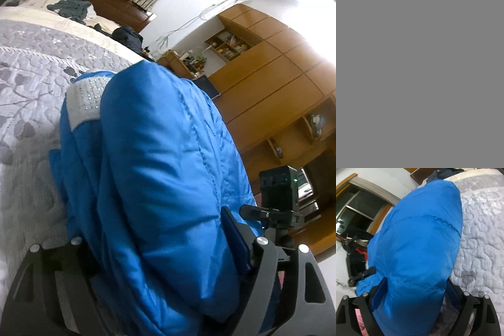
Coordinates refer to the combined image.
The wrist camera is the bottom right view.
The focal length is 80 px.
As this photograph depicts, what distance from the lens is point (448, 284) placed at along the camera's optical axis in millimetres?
90

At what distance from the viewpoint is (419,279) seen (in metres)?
0.075

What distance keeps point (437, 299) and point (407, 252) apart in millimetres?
66

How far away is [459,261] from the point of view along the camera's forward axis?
121 mm

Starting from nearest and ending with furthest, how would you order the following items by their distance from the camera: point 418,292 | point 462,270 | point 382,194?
point 418,292
point 462,270
point 382,194

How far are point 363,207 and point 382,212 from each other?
570 millimetres

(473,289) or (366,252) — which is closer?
(473,289)

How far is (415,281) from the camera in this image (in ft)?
0.244

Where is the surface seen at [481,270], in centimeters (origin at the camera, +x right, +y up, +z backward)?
(8.8, -2.5, -8.5)

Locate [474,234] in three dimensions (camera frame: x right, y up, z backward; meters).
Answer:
(0.096, 0.032, -0.113)

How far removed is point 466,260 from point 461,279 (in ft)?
0.103

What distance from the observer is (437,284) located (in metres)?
0.081

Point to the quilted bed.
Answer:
[490,245]

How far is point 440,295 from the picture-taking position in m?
0.082

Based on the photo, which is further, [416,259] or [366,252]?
[366,252]

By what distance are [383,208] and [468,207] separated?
2.173m

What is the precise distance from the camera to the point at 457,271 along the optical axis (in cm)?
11.8

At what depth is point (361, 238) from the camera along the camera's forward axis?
1.067m
